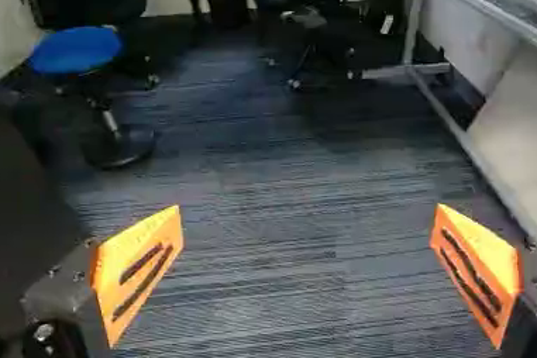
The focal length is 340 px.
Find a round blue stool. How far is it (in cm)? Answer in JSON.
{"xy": [72, 57], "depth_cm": 122.9}
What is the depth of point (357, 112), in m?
1.793
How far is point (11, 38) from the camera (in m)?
2.285
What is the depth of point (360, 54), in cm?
234.9
